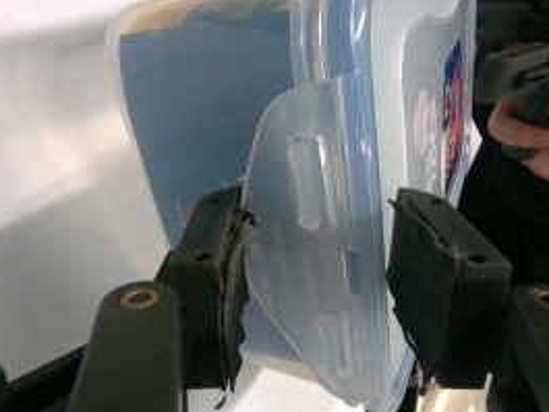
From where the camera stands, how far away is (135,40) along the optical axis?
0.406 feet

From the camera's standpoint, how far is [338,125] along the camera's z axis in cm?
8.9

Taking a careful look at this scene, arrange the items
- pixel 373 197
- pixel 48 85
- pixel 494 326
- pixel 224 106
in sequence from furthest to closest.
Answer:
pixel 48 85, pixel 224 106, pixel 373 197, pixel 494 326

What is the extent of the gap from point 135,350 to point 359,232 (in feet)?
0.18

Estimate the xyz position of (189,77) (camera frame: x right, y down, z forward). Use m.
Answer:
(-0.022, -0.034, 0.119)

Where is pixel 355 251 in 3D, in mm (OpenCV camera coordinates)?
(18, 10, 98)

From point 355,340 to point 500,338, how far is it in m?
0.04

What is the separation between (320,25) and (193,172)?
6.7 cm

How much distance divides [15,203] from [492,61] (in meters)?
0.21

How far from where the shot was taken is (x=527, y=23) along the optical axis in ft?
0.90

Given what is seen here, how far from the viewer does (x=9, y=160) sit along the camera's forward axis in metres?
0.13

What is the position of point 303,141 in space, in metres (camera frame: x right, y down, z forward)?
(0.006, -0.013, 0.094)

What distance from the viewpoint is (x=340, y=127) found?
89mm

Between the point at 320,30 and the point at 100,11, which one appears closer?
the point at 320,30

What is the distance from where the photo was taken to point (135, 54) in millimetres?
126

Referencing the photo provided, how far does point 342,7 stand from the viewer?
0.09 m

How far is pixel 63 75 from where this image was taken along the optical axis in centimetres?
15.3

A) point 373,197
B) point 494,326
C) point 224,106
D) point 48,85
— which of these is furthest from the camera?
point 48,85

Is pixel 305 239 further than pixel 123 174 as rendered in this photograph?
No

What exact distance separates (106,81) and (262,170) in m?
0.09

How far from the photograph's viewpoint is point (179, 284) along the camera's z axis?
0.08 m

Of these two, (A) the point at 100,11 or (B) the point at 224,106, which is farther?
(A) the point at 100,11
